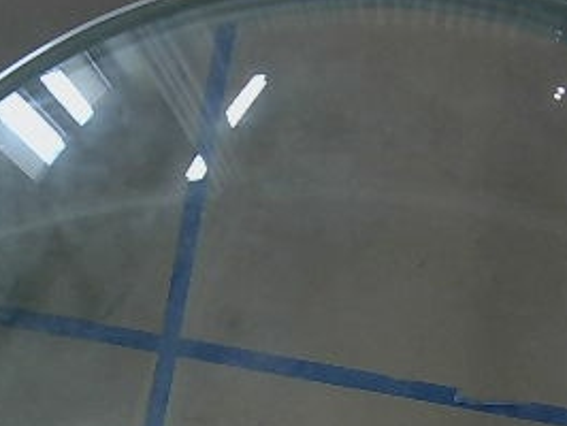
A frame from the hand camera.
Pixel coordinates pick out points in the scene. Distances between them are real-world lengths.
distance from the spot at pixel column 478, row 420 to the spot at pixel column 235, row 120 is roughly 32.2 cm
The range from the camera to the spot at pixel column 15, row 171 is 21.7 cm.
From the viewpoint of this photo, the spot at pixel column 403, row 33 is 20.5 cm away.
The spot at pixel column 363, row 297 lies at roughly 50.3 cm from the camera.
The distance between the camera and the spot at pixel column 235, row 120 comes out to 23.4 cm.
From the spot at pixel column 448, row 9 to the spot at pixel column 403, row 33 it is 1.1 cm.
